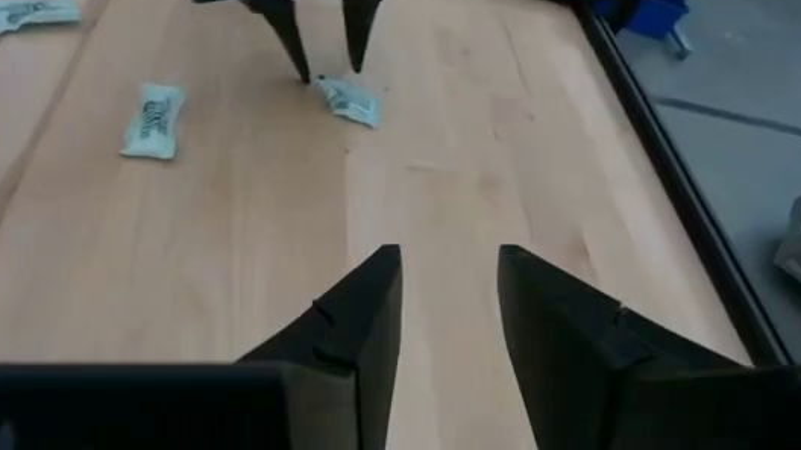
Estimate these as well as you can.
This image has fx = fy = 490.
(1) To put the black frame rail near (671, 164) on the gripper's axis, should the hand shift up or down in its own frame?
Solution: down
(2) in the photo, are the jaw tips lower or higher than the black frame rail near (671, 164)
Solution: lower
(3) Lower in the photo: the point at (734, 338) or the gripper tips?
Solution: the point at (734, 338)
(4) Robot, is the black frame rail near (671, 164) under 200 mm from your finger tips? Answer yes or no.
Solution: no
